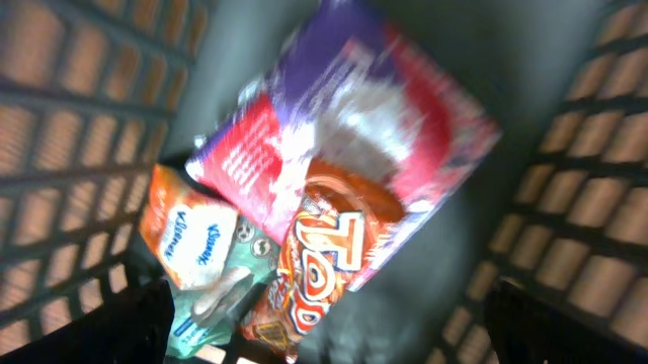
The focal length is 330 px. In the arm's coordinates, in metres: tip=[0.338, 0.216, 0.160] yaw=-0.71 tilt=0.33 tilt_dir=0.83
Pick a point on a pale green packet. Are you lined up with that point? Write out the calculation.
Pale green packet: at (204, 323)
Spot straight below the gripper: (324, 237)
Gap right in the picture ~ -0.074 m
Gap up in the picture ~ -0.067 m
Picture right, in the arm's axes = (cos(yaw), sin(yaw)) = (cos(-0.71), sin(-0.71)) = (0.758, -0.652)
Picture up, in the arm's axes = (-sin(yaw), cos(yaw)) = (0.652, 0.758)
Move = gap right * picture right + gap up * picture up = -0.074 * (0.758, -0.652) + (-0.067) * (0.652, 0.758) = (-0.100, -0.003) m
New position = tip + move = (0.338, 0.216) + (-0.100, -0.003) = (0.238, 0.213) m
Length of the move = sqrt((-0.100)**2 + (-0.003)**2) = 0.100 m
Lined up (within 0.02 m)? 0.100 >= 0.02, so no
